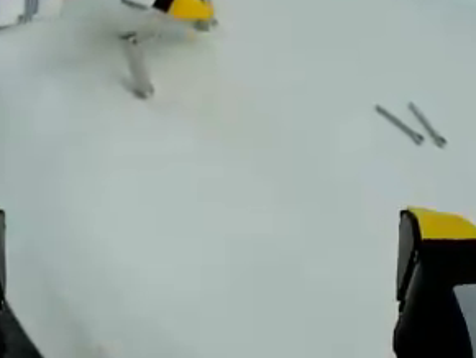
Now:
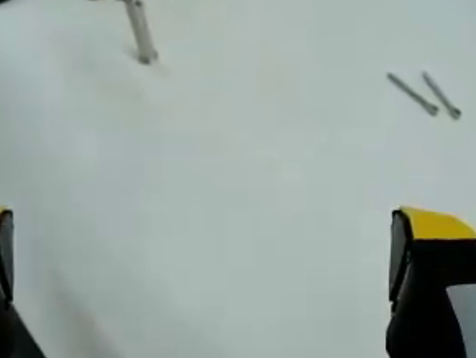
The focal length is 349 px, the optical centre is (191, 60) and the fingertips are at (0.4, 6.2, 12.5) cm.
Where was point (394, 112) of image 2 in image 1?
[381, 142]
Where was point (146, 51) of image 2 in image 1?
[142, 86]
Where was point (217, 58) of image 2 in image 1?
[212, 93]
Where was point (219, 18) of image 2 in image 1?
[213, 53]
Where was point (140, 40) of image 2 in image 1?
[136, 75]
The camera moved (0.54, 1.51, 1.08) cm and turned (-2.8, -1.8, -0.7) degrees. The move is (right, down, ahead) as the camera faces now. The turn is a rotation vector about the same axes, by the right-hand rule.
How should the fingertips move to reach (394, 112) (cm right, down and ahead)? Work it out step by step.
In image 1: (381, 142)
Lens distortion: too large to triangulate
Depth ≈ 21.3 cm
Right of the camera ≈ 14.2 cm
Down from the camera ≈ 3.6 cm
Offset = (right, down, depth) - fingertips = (14.2, 3.6, 21.3) - (0.4, 6.2, 12.5) = (13.8, -2.6, 8.8) cm
If I closed now, would that point be between the fingertips? no
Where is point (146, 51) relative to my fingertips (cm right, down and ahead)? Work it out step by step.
In image 1: (142, 86)
Lens distortion: small
Corrected for the turn = (142, 86) rotated by (2.8, 1.8, 0.7) degrees = (153, 68)
Disparity in y = 68 - 51 = 17 px
Pixels from centre = 68 - 60 = 8 px
Depth = (focal length · move down - pixels from centre · move ahead) / disparity = (349 · 1.51 - 8 · 1.08) / 17 = (526.99 - 8.64) / 17 = 518.35 / 17 = 30.5 cm
Right of the camera = (x - centre x) · depth / focal length = (146 - 191) · 30.5 / 349 = -3.9 cm
Down from the camera = (y - centre y) · depth / focal length = (51 - 60) · 30.5 / 349 = -0.8 cm
Offset = (right, down, depth) - fingertips = (-3.9, -0.8, 30.5) - (0.4, 6.2, 12.5) = (-4.3, -7.0, 18.0) cm
If I closed now, would that point be between the fingertips? no
